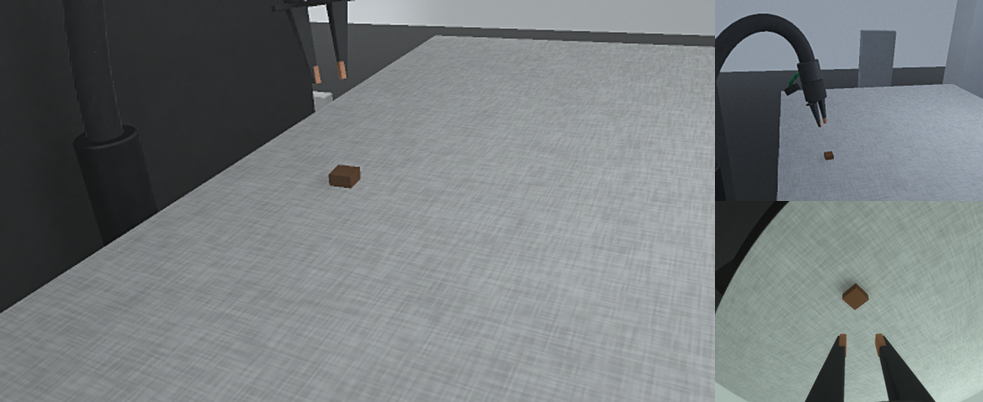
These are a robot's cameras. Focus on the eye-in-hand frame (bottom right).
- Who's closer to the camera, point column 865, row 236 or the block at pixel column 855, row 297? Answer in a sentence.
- Of point column 865, row 236 and the block at pixel column 855, row 297, nearest the camera position is point column 865, row 236.
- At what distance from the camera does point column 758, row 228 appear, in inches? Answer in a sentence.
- From the viewpoint of this photo, point column 758, row 228 is 37 inches away.
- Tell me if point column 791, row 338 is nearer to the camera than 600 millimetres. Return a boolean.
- true
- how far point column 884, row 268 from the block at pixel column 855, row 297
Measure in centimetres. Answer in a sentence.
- A string stretched from point column 884, row 268 to the block at pixel column 855, row 297 would measure 6 centimetres.
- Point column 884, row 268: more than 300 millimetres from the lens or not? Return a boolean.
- false
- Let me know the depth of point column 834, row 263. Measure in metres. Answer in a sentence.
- The camera is separated from point column 834, row 263 by 0.22 metres.
